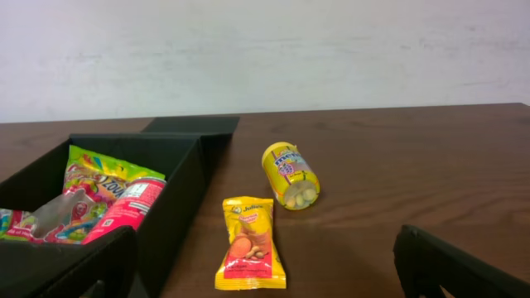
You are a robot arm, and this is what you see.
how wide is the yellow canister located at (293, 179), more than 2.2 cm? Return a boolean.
true
